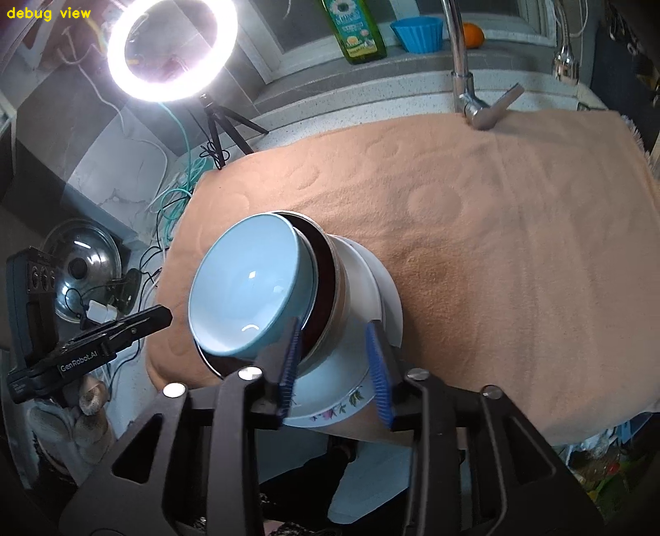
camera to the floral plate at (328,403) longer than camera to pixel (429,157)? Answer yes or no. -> No.
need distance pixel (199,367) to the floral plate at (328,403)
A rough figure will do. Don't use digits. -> Twenty-three centimetres.
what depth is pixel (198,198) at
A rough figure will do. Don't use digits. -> Forty-eight centimetres.
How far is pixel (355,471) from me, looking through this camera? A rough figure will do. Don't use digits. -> Eighty centimetres.
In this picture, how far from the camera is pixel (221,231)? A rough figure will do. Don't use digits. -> Thirty-nine centimetres.
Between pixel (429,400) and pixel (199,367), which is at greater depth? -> Pixel (199,367).
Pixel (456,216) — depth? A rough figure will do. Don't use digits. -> Twenty-five centimetres.
